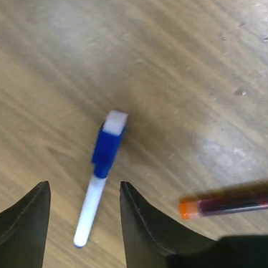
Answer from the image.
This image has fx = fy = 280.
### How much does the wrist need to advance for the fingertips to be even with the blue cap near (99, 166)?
I'd say 0.013 m.

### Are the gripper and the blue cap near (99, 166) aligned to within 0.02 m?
Yes.

